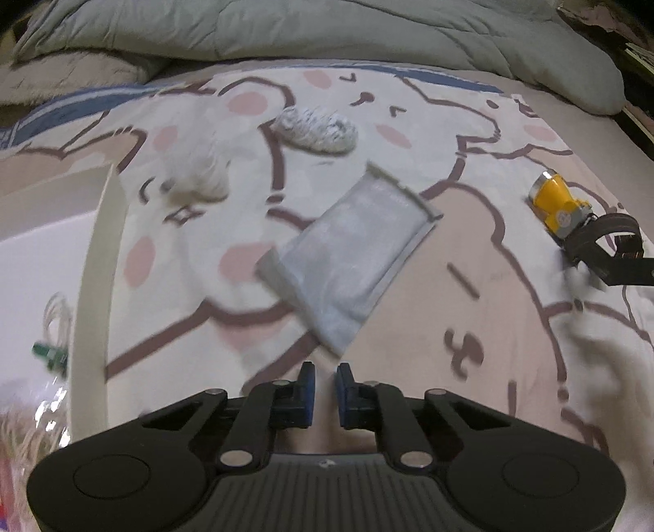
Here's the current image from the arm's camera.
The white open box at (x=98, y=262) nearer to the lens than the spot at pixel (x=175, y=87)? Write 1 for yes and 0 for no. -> 1
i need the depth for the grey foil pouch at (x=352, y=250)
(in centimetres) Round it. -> Maybe 21 cm.
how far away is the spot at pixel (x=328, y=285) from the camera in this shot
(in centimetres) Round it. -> The spot at pixel (x=328, y=285) sits about 21 cm away.
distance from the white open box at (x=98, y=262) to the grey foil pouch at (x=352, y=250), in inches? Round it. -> They're about 7 in apart.
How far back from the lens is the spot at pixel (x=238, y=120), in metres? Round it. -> It's about 0.29 m away.
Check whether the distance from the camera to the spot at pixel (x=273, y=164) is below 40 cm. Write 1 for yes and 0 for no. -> 1
